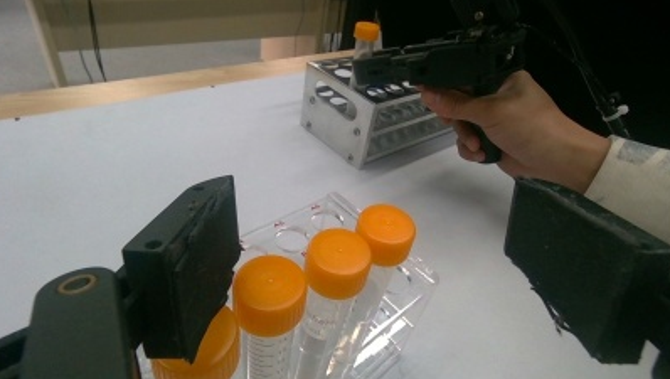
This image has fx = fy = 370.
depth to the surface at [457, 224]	32.2 cm
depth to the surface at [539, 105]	27.9 cm
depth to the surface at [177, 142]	35.8 cm
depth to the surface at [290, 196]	32.0 cm
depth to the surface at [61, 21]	124.6 cm
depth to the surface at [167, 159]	33.5 cm
